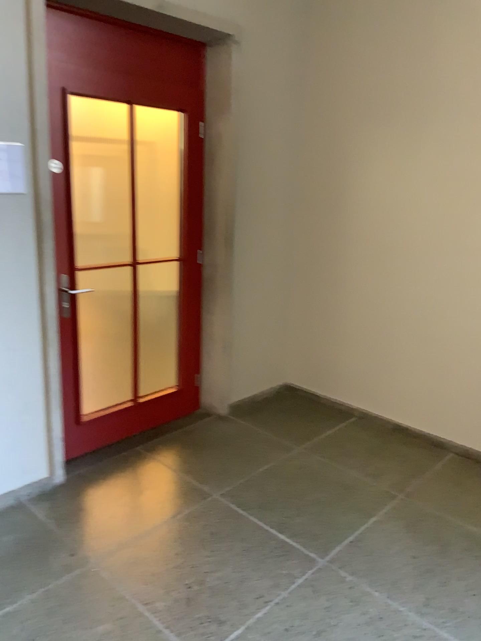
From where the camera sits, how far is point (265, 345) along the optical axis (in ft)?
13.0

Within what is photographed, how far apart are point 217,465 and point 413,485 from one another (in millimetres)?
1084

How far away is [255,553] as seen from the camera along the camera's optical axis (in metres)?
2.36

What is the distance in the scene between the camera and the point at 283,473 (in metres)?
3.00

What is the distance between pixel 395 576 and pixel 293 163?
2.67 m

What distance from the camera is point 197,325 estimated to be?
3.57 m

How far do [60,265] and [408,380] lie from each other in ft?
7.41

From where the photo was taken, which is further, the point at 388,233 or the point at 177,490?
the point at 388,233

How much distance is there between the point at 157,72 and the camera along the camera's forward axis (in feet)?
9.81

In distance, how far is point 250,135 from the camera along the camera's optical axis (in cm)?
342

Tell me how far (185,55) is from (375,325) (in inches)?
81.6

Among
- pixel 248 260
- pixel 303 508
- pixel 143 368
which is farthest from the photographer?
pixel 248 260

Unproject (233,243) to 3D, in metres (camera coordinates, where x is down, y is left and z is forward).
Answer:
(-0.46, 0.04, 3.50)

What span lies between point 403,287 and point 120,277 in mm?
1769

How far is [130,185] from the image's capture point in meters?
2.98

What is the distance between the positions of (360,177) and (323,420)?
65.2 inches

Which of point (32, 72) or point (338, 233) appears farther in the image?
point (338, 233)

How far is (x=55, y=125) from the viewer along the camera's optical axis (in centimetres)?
259

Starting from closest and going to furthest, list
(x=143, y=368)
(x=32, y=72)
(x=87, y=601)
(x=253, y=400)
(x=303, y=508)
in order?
(x=87, y=601) → (x=32, y=72) → (x=303, y=508) → (x=143, y=368) → (x=253, y=400)

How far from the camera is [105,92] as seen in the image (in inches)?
108

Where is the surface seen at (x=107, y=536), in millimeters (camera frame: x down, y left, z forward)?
(1008, 597, 2412)

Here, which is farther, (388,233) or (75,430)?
(388,233)

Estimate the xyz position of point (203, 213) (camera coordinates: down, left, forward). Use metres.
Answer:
(-0.64, 0.23, 3.41)
